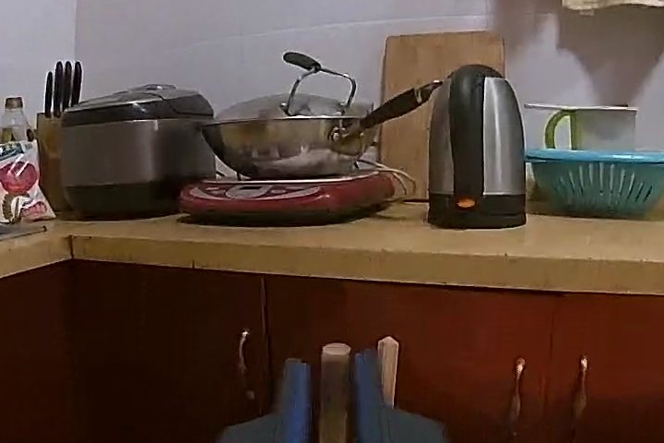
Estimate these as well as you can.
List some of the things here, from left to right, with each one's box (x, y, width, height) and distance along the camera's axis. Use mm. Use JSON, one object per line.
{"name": "rice cooker", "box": [60, 85, 157, 134], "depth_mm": 948}
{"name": "red induction cooker", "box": [180, 170, 217, 55], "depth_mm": 849}
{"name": "metal wok", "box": [201, 53, 241, 126], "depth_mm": 895}
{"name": "wooden cutting board", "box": [380, 31, 125, 168], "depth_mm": 1139}
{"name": "electric kettle", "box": [428, 65, 98, 164], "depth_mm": 747}

